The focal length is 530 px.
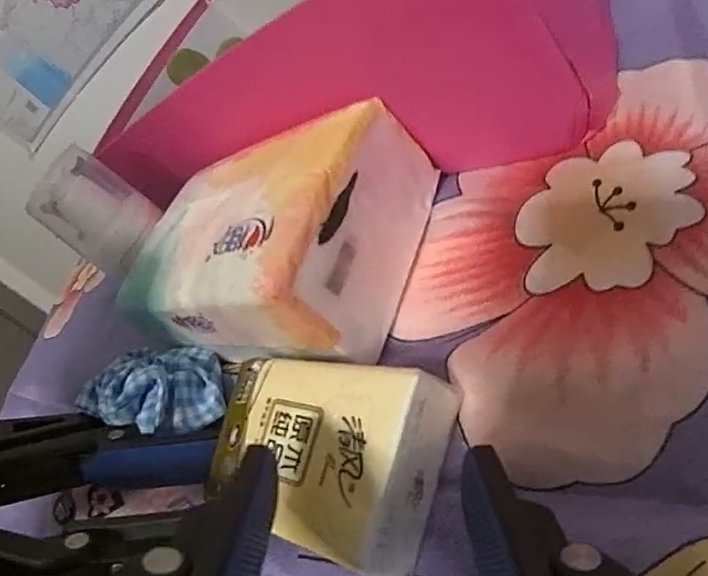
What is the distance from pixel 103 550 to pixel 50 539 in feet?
0.05

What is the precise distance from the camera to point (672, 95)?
155mm

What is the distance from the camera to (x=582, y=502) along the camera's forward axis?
10.4 cm

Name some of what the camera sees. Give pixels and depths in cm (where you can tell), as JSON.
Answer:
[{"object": "clear bottle", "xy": [88, 210]}, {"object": "tissue box", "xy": [285, 245], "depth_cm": 15.4}]

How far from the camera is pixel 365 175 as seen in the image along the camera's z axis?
0.578 feet

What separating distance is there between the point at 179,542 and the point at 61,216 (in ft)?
0.70

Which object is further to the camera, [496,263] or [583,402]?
[496,263]

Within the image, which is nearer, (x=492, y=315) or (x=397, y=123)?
(x=492, y=315)

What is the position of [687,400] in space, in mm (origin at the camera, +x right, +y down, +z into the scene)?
(76, 24, 100)

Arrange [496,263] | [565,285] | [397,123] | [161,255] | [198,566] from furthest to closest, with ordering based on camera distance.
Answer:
1. [161,255]
2. [397,123]
3. [496,263]
4. [565,285]
5. [198,566]

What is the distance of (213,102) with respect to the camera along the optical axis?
8.39 inches

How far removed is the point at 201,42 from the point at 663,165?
1.128 feet

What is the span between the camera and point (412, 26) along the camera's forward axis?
0.15 metres

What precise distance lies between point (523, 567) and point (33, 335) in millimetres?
1624

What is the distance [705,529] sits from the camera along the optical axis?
0.08 meters

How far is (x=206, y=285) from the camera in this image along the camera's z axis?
171mm

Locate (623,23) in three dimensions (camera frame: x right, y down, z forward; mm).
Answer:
(120, -122, 194)

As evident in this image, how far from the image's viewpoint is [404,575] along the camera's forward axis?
12.1cm
